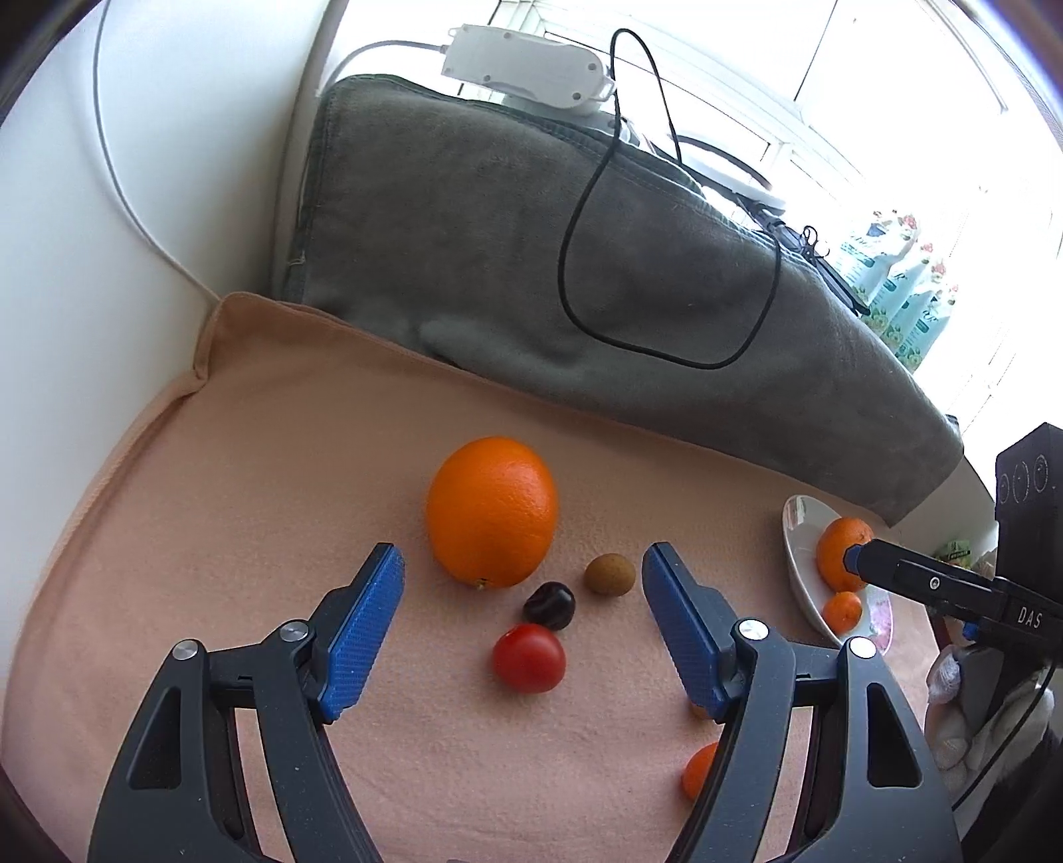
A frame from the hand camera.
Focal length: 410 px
Depth to the orange located at (x=492, y=496), please. A rough figure will do.
7 inches
narrower than 4 inches, the orange located at (x=492, y=496)?
yes
